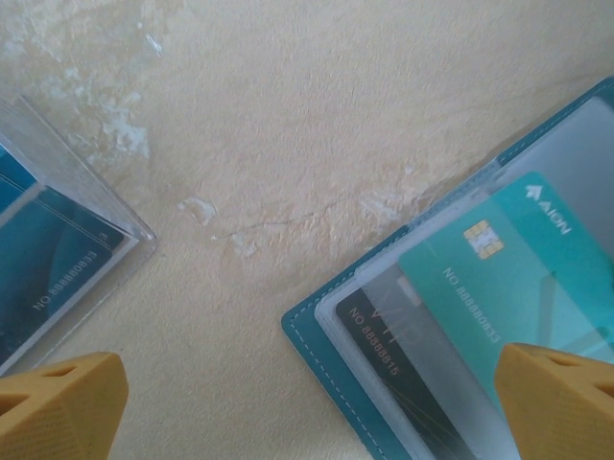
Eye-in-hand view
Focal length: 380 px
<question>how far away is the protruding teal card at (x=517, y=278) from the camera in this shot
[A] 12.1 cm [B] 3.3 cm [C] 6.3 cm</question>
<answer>A</answer>
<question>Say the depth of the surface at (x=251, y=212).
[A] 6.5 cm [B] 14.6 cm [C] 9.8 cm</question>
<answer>B</answer>
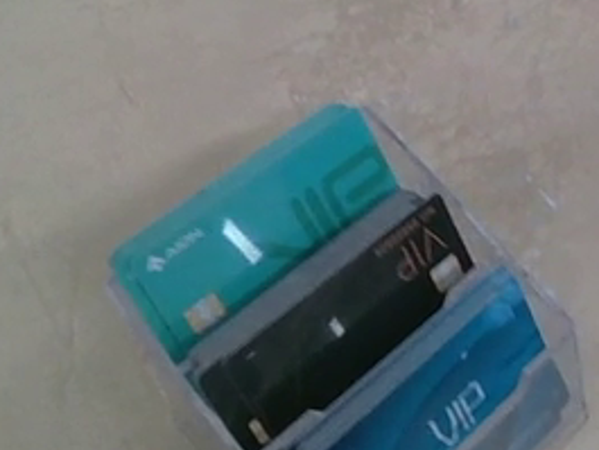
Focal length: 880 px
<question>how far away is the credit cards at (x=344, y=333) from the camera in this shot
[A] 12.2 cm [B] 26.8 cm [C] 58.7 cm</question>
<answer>B</answer>
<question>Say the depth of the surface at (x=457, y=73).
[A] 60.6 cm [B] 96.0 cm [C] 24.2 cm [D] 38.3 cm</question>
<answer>D</answer>
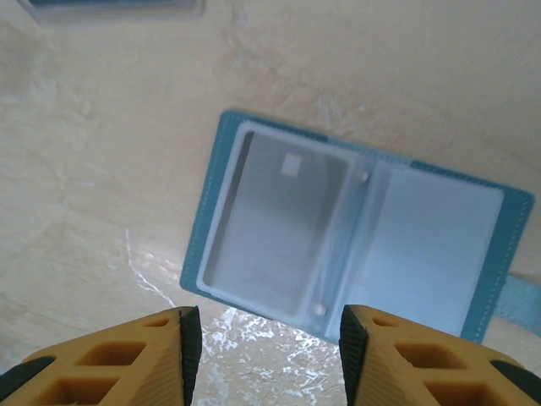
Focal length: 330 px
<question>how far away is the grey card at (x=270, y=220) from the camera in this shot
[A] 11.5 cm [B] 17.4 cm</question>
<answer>B</answer>
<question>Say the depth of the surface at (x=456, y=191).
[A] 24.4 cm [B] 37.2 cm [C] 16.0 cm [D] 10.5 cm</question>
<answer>C</answer>
